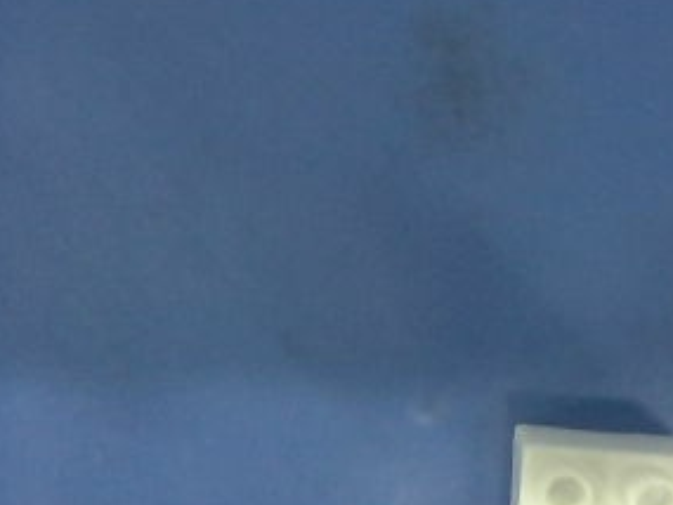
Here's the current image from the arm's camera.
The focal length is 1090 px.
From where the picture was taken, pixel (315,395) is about 22.4 centimeters away.
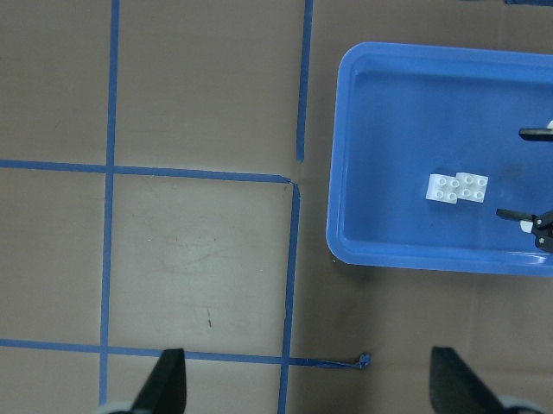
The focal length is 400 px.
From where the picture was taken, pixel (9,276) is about 52.5 centimeters away.
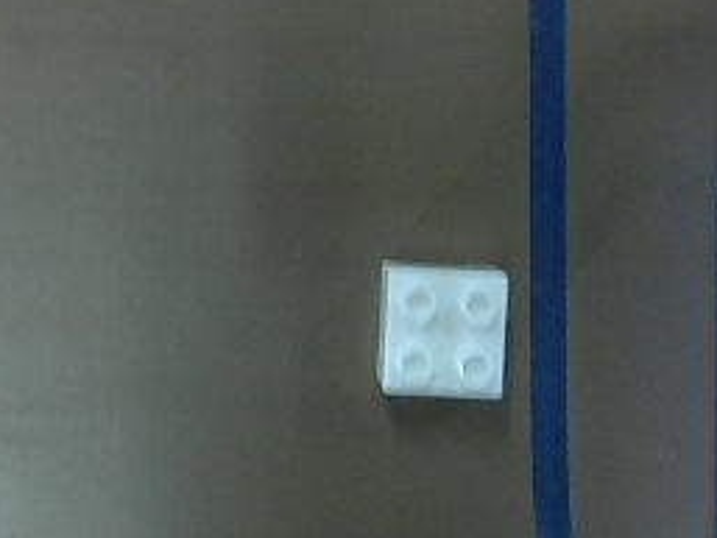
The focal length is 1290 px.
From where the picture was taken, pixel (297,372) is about 36.4 centimeters away.
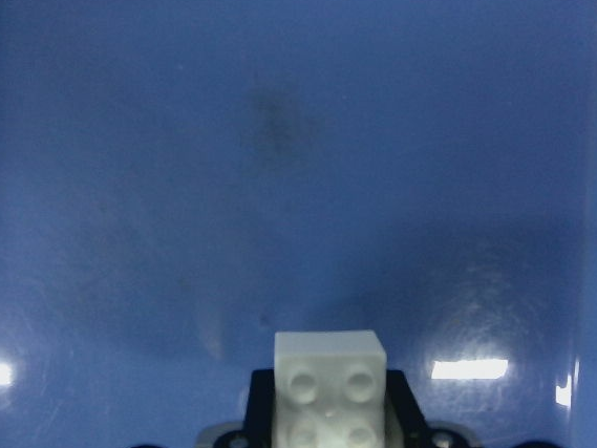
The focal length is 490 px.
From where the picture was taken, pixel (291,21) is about 16.6 centimeters away.
